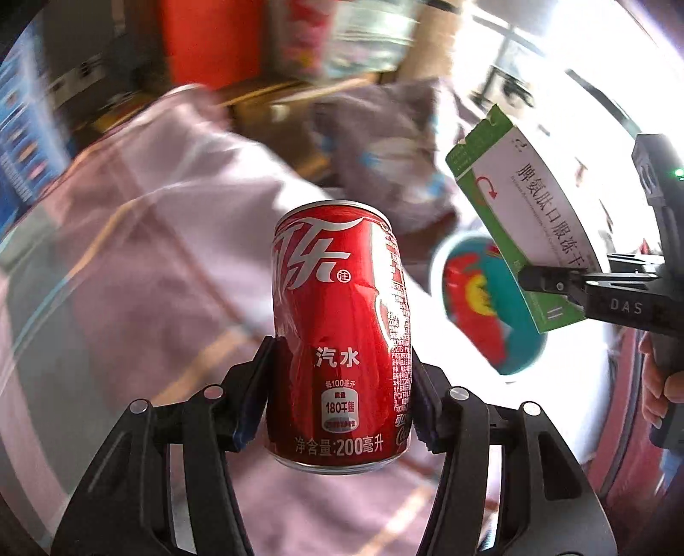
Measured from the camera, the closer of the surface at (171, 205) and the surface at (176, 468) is the surface at (176, 468).
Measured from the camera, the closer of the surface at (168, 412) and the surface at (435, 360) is the surface at (168, 412).
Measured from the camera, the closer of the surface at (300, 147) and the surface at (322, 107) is the surface at (322, 107).
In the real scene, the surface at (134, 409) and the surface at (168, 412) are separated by 1.2 centimetres, point to point.
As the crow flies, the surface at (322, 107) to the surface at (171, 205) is 31.5 centimetres.
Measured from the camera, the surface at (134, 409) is 5.6 centimetres away.
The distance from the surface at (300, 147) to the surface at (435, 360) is 61.3 centimetres.
